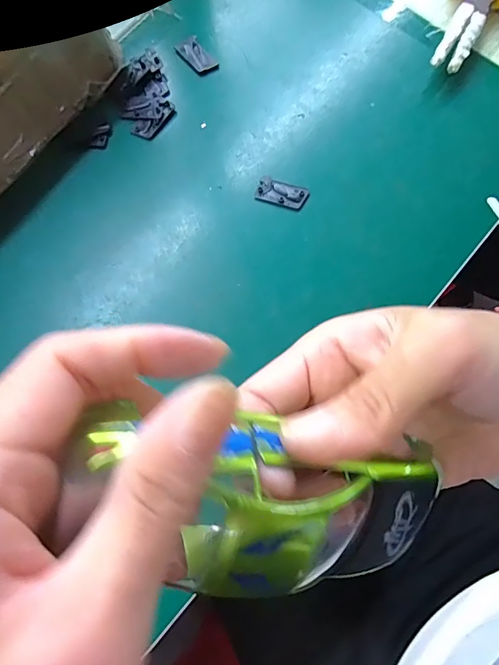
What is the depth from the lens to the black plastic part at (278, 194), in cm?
30.2
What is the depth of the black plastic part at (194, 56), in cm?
32.9
